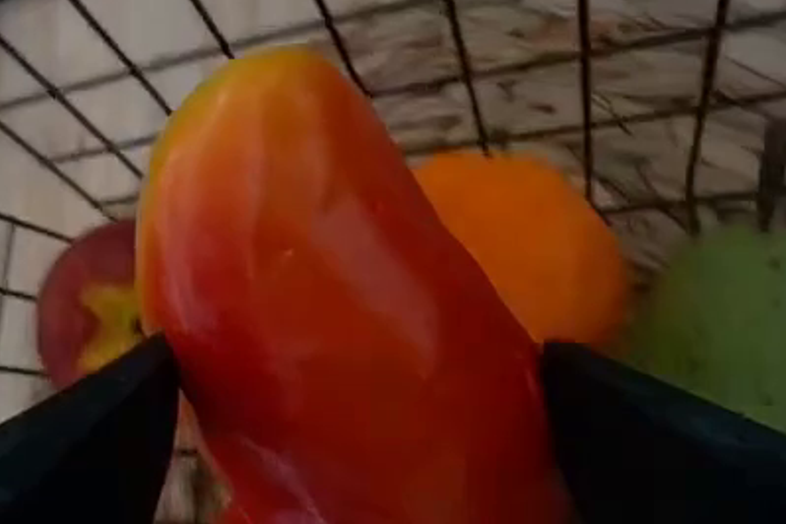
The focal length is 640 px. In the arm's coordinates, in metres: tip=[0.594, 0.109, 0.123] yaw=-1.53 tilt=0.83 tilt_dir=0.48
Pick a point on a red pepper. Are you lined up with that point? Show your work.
Red pepper: pixel (337, 327)
Spot straight below the gripper: (371, 373)
Offset right in the picture ≈ 0.002 m
Offset up in the picture ≈ 0.003 m
Picture right, in the arm's axes = (cos(yaw), sin(yaw)) = (cos(-1.53), sin(-1.53)) = (0.041, -0.999)
Picture up, in the arm's axes = (-sin(yaw), cos(yaw)) = (0.999, 0.041)
Move = offset right × picture right + offset up × picture up = 0.002 × (0.041, -0.999) + 0.003 × (0.999, 0.041) = (0.003, -0.002) m
New position = tip + move = (0.594, 0.109) + (0.003, -0.002) = (0.597, 0.107) m
Length of the move = √(0.003² + (-0.002)²) = 0.004 m
Lined up (within 0.02 m)? 0.004 < 0.02, so yes
